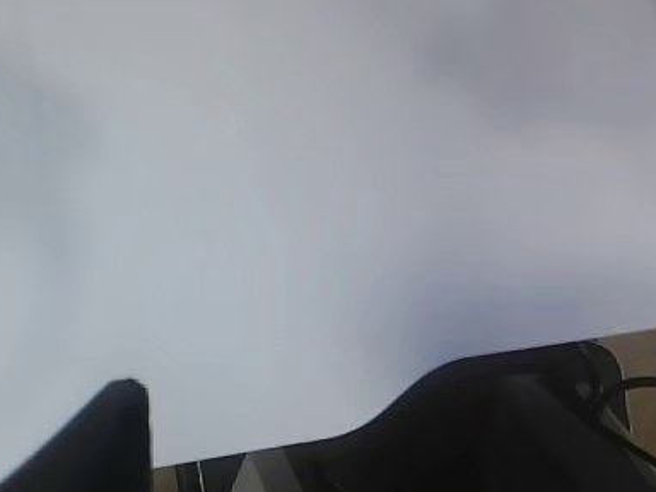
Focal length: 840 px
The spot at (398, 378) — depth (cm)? Approximately 36.4 cm
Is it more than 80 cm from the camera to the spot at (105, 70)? No
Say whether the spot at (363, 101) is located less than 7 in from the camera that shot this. No
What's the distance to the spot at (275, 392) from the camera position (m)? Approximately 0.354 m
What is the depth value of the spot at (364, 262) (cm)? Approximately 35.9 cm
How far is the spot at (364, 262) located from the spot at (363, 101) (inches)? Approximately 2.7 in
